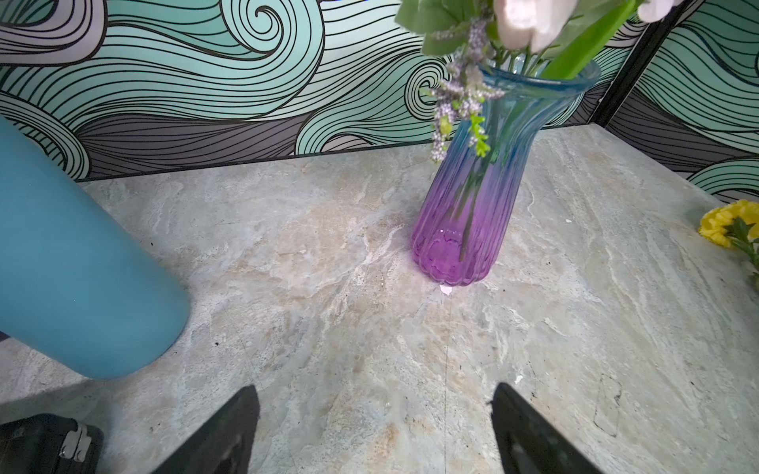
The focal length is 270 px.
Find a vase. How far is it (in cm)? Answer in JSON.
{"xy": [459, 231], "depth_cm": 27.0}
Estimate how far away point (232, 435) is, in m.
0.076
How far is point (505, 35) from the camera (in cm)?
9.4
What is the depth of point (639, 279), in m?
0.356
